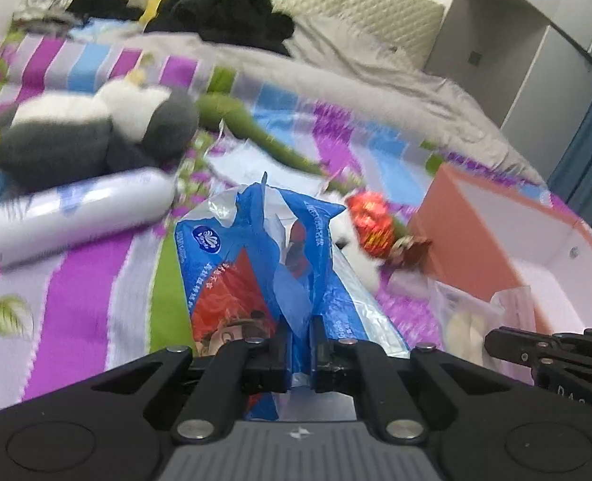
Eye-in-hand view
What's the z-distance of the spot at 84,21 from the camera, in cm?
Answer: 114.5
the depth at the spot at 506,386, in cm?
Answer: 6.9
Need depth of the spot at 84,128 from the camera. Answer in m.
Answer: 0.340
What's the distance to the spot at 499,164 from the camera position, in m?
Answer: 0.861
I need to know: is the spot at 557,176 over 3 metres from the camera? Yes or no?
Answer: No
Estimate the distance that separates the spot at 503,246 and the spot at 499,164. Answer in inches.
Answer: 17.3
